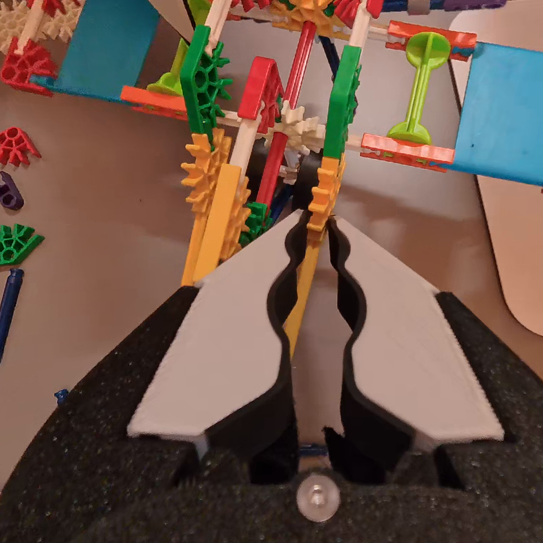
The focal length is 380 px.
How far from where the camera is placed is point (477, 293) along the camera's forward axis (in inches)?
8.40

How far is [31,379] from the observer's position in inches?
9.27

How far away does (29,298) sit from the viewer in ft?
0.795

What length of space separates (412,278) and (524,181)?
85 mm

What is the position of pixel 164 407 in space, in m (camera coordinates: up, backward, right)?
(-0.024, -0.071, -0.018)

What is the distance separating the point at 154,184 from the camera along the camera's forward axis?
9.61 inches

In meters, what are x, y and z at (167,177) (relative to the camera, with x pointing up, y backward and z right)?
(0.060, -0.244, -0.062)

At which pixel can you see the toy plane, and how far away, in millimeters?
(300, 79), 158 millimeters

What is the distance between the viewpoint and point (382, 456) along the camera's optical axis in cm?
7.4

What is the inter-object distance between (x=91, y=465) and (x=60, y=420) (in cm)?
1.2

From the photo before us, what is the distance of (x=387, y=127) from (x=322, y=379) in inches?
6.42

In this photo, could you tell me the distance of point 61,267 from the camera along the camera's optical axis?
0.797 ft

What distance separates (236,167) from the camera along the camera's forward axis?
0.124 metres

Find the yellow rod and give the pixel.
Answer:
(300, 292)

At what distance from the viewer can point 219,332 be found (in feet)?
0.280
